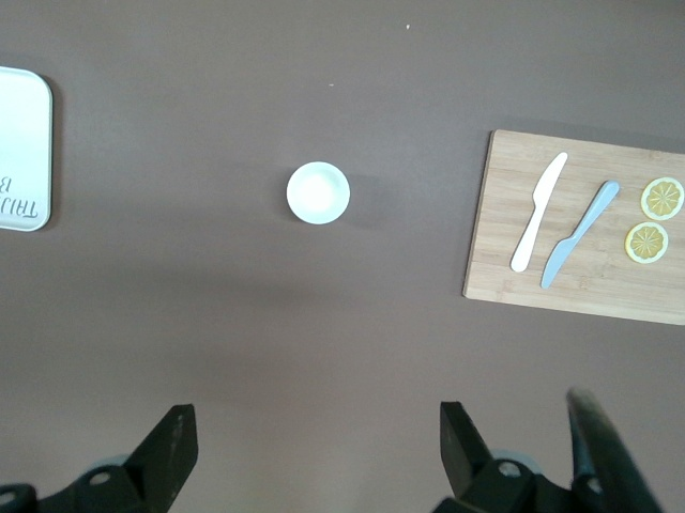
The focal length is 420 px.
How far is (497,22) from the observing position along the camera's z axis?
0.55 meters

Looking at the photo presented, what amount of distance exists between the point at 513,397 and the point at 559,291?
0.18 metres

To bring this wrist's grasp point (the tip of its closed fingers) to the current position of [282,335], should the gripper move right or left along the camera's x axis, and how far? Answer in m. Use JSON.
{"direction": "left", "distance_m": 0.084}

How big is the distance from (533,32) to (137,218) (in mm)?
608

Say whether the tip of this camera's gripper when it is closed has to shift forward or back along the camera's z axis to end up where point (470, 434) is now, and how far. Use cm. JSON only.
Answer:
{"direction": "back", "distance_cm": 4.1}

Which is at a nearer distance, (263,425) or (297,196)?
(297,196)

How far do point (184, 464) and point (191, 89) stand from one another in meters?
0.55

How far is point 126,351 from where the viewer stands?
0.63 m

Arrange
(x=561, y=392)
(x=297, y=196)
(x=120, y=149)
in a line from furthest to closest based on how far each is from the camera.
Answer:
(x=561, y=392)
(x=120, y=149)
(x=297, y=196)

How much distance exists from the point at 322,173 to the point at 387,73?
0.17 m

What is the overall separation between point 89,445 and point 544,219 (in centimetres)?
78.0

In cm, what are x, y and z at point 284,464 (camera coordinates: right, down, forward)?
(-9.8, 33.1, 66.0)

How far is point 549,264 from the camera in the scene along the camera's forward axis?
0.59 metres

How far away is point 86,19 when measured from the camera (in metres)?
0.55

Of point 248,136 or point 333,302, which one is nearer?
point 248,136

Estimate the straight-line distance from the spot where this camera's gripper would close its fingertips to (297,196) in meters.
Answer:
0.41

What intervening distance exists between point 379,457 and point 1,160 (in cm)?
71.2

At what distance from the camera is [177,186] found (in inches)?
23.18

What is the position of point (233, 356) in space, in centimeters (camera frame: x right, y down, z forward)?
(-17.0, 15.0, 63.0)

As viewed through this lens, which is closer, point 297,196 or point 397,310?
point 297,196

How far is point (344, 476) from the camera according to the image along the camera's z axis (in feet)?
2.17

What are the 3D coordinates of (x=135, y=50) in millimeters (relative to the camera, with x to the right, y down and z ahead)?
(-286, -283, 559)

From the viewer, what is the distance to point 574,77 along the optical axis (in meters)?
0.56

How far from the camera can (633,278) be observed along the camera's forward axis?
593 mm

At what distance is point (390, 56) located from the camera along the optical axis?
1.830ft

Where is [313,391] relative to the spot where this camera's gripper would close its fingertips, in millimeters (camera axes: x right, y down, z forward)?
(-39, 146, 474)

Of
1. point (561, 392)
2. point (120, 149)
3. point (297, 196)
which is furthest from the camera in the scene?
point (561, 392)
